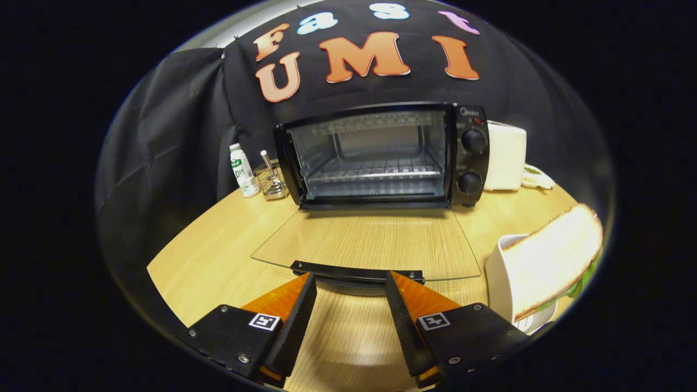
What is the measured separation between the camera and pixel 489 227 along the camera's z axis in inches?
8.22

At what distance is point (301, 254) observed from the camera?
9.24 inches

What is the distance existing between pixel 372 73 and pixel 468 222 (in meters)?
0.684

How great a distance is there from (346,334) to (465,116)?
1.034ft

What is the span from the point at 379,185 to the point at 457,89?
602mm

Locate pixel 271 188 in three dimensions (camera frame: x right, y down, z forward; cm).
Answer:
(-19.9, -4.1, 40.1)

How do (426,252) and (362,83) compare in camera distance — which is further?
(362,83)

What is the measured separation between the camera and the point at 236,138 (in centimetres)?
80.3

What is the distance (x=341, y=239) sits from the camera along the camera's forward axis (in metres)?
0.249

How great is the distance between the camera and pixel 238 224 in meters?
0.333

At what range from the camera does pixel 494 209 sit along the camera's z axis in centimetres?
23.6

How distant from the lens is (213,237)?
0.305 meters

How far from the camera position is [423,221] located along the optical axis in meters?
0.251

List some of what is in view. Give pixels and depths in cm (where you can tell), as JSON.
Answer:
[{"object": "sandwich", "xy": [550, 264]}, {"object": "small white bottle", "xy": [242, 170], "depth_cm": 41.5}, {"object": "utensil", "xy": [271, 177], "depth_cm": 39.9}, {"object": "black toaster oven", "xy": [381, 155], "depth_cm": 41.9}, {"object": "wooden table", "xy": [218, 250], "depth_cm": 26.5}, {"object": "white box-shaped appliance", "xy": [505, 157]}]

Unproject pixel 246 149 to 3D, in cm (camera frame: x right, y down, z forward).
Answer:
(-62.7, -36.2, 86.5)

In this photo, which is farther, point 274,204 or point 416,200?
point 274,204

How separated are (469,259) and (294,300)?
195mm

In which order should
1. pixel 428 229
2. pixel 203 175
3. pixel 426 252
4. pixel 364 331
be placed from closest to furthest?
pixel 364 331, pixel 426 252, pixel 428 229, pixel 203 175
